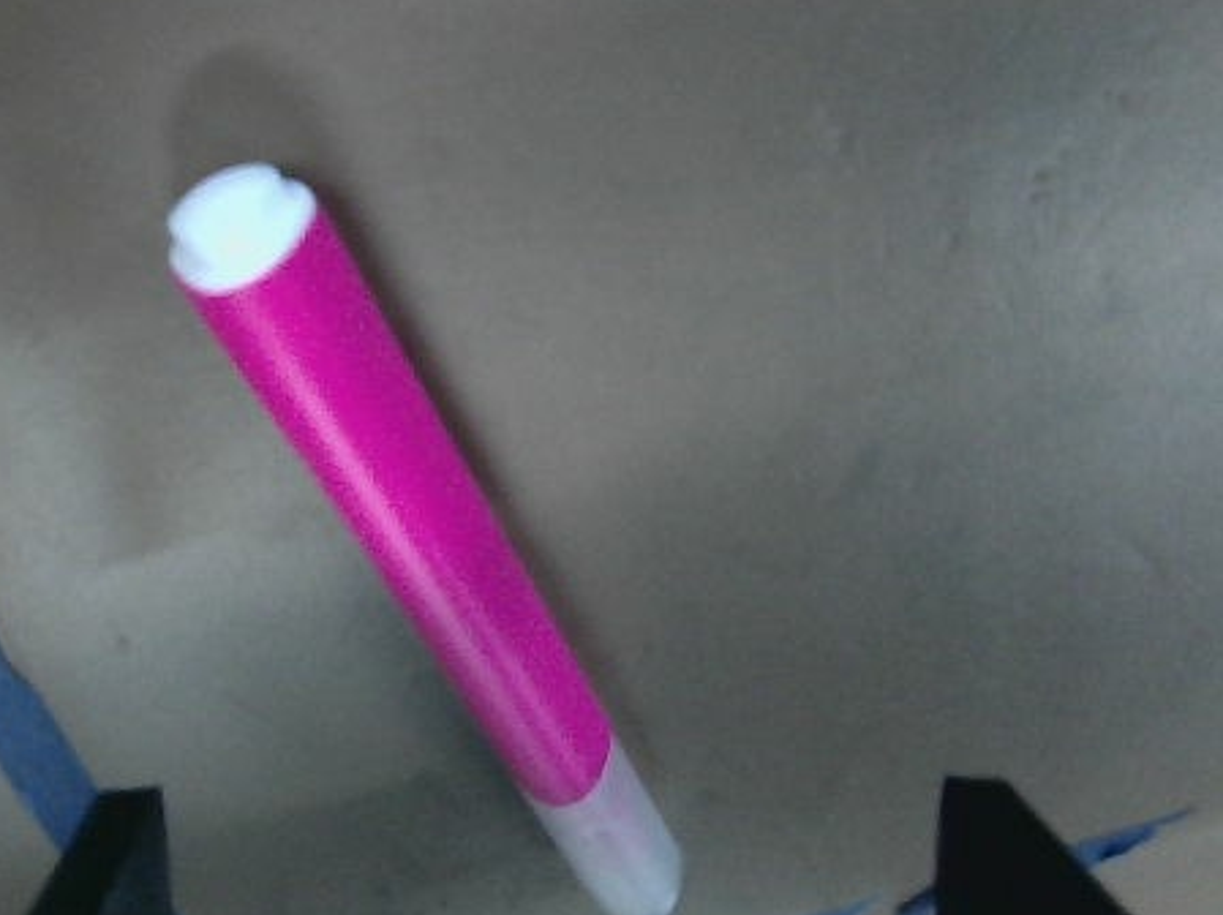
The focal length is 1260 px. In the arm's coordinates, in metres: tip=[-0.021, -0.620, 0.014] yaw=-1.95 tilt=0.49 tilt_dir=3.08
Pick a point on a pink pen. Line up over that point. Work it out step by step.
Pink pen: pixel (420, 605)
Spot straight below the gripper: (535, 778)
Error right in the picture ≈ -0.014 m
Error up in the picture ≈ 0.033 m
Picture right, in the arm's axes = (cos(yaw), sin(yaw)) = (cos(-1.95), sin(-1.95)) = (-0.370, -0.929)
Picture up, in the arm's axes = (-sin(yaw), cos(yaw)) = (0.929, -0.370)
Move = error right × picture right + error up × picture up = -0.014 × (-0.370, -0.929) + 0.033 × (0.929, -0.370) = (0.036, 0.001) m
New position = tip + move = (-0.021, -0.620) + (0.036, 0.001) = (0.015, -0.619) m
Distance to move = √(0.036² + 0.001²) = 0.036 m
Lined up already (within 0.02 m)? 0.036 ≥ 0.02, so no
